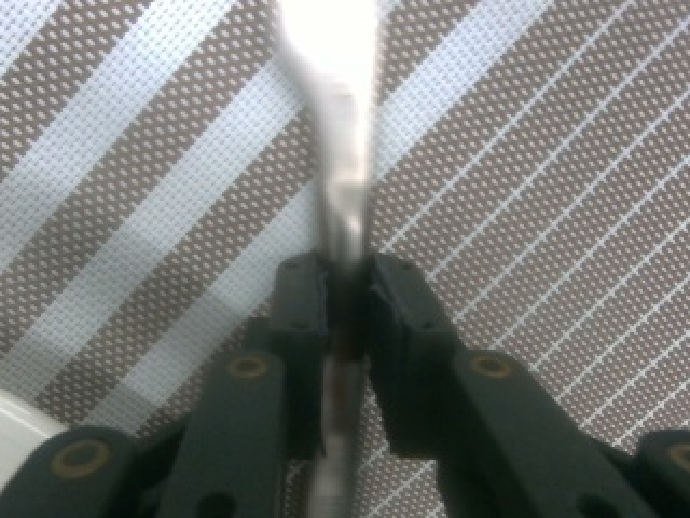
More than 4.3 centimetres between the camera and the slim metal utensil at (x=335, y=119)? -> Yes.
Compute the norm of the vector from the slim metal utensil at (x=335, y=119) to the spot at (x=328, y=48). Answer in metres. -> Approximately 0.012 metres.
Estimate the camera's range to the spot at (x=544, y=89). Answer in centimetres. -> Approximately 11.1 centimetres.
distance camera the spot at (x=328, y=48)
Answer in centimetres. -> Approximately 8.2 centimetres.
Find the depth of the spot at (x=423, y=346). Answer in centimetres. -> Approximately 7.2 centimetres.
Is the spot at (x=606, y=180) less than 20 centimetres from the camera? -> Yes.
